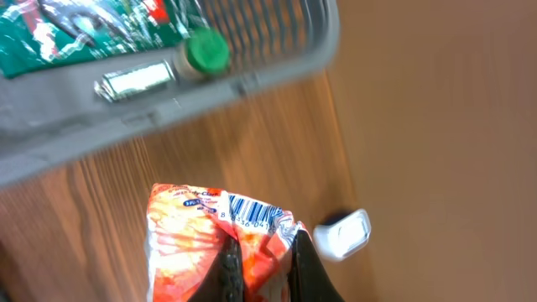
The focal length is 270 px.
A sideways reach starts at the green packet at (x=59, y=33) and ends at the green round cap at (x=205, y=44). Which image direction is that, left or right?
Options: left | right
right
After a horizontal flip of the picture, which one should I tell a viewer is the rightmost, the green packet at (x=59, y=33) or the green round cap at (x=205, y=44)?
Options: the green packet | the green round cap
the green packet
